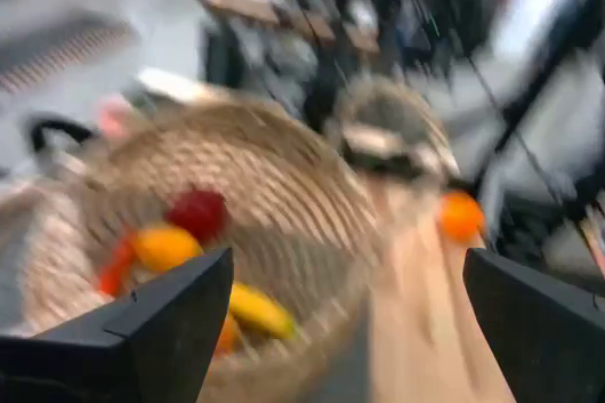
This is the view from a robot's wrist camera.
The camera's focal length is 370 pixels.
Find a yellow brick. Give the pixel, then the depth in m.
not visible
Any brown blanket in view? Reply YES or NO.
NO
At which pixel can you see any basket, and how far away, in m?
[230, 220], 0.535 metres
